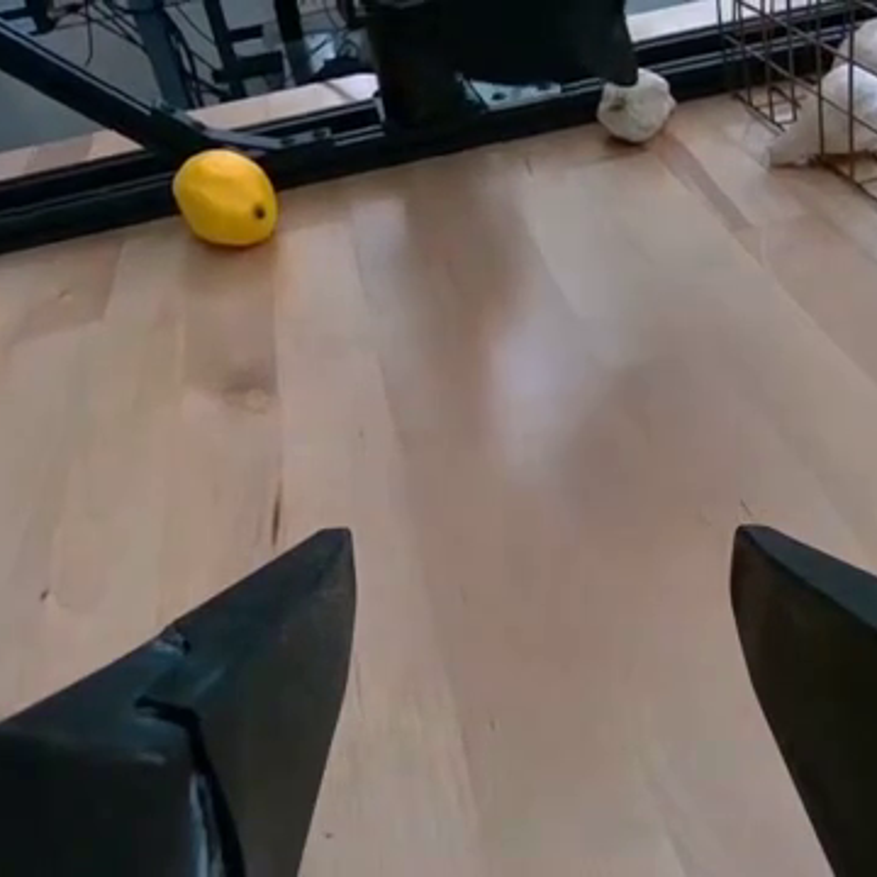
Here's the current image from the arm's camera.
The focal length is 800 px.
Would you need to slide right to line up with the yellow lemon at (222, 186)? Answer yes or no. Answer: no
Is the yellow lemon at (222, 186) higher or lower than the gripper's aim point in the wrist camera, and by what distance? Tell me briefly. Answer: Nudge it 32 mm up.
The yellow lemon at (222, 186) is how far from the camera? Tell me briefly. Answer: It's 442 mm away.
